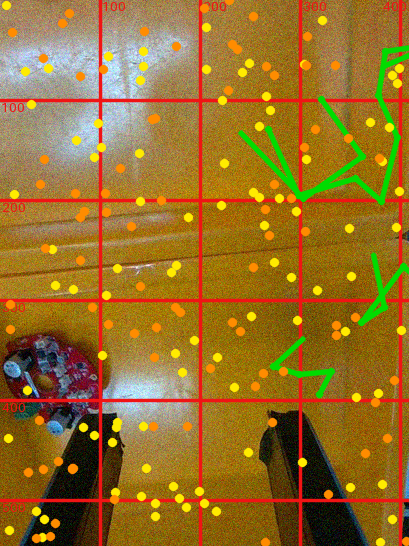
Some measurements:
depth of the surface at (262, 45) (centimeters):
22
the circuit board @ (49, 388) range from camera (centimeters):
29
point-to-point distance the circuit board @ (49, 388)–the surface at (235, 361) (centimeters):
16
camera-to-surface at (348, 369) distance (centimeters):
29
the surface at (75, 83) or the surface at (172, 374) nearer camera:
surface at (75, 83)
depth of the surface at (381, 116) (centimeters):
20
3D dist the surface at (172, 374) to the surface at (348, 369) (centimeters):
15
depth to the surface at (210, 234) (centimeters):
19
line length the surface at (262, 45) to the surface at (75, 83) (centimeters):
13
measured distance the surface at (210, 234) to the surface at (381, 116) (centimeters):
12
